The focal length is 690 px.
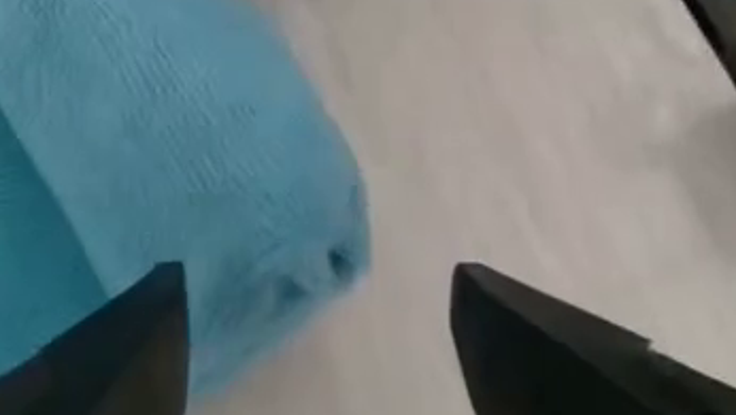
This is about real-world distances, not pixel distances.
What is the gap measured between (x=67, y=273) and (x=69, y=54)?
0.044 m

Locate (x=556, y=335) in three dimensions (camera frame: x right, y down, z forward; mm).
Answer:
(21, 14, 83)

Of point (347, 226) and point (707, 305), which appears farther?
point (707, 305)

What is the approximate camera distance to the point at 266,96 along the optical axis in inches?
5.13

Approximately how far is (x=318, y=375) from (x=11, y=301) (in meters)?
0.069

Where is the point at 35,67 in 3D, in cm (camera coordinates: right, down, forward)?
(-6.4, -2.7, 12.4)

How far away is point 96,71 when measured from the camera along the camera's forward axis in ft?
0.404

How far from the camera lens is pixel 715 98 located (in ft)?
0.710

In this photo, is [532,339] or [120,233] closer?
[532,339]

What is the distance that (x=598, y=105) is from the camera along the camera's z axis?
0.204 meters

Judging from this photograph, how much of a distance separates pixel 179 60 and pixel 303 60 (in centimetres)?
6.0

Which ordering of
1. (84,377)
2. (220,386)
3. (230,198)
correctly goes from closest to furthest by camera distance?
(84,377) < (230,198) < (220,386)

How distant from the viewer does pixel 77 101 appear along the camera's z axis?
0.406 feet

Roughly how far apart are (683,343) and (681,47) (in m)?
0.088

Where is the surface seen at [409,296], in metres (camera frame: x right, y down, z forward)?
(0.009, 0.021, 0.171)

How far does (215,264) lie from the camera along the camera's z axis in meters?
0.122

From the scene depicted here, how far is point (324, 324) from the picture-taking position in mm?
163

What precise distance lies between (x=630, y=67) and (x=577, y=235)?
0.187 feet

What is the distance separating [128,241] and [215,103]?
3.1 centimetres

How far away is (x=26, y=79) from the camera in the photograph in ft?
0.408

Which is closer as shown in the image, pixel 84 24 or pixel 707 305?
pixel 84 24

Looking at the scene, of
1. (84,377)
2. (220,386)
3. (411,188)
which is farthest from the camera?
(411,188)

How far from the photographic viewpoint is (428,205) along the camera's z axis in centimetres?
18.0
